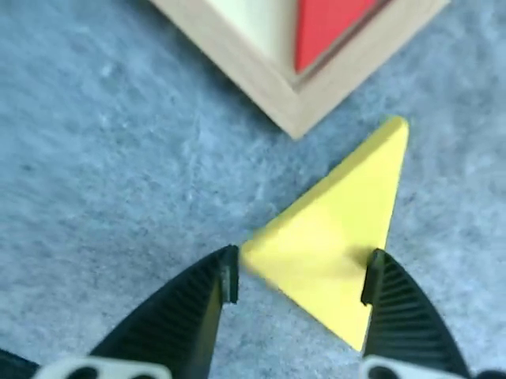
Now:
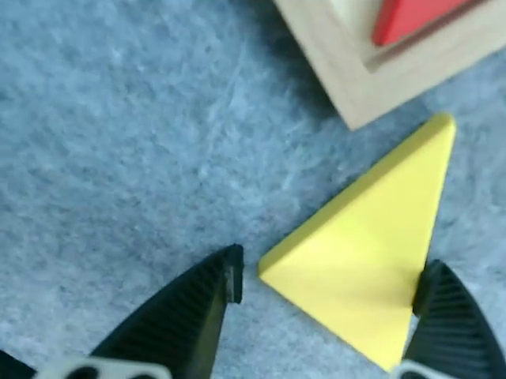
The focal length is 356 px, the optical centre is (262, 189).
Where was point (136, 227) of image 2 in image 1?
[149, 252]
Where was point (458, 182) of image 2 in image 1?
[406, 163]
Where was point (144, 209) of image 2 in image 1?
[153, 237]
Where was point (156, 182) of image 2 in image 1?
[157, 212]
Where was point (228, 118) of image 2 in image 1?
[200, 150]
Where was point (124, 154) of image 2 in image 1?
[127, 195]
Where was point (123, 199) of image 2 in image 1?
[135, 231]
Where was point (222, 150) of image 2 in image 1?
[201, 176]
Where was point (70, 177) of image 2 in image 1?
[90, 221]
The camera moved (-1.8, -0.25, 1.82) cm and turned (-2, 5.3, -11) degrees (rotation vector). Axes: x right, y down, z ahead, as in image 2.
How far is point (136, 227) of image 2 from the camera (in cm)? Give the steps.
Same point in image 1: (149, 252)
Lens distortion: small
Corrected for the turn = (149, 252) rotated by (2, -5.3, 11) degrees = (103, 215)
Shift in x = 103 - 136 = -33 px
Pixels from centre = 103 - 262 = -159 px
Depth = (focal length × move right - pixels from centre × move ahead) / shift = (356 × (-1.8) - (-159) × 1.82) / (-33) = (-640.8 - (-289.38)) / (-33) = -351.42 / (-33) = 10.6 cm
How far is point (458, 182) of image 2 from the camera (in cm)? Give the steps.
Same point in image 1: (406, 163)
Lens distortion: small
Corrected for the turn = (406, 163) rotated by (2, -5.3, 11) degrees = (373, 176)
Shift in x = 373 - 458 = -85 px
Pixels from centre = 373 - 262 = 111 px
Depth = (focal length × move right - pixels from centre × move ahead) / shift = (356 × (-1.8) - 111 × 1.82) / (-85) = (-640.8 - 202.02) / (-85) = -842.82 / (-85) = 9.9 cm
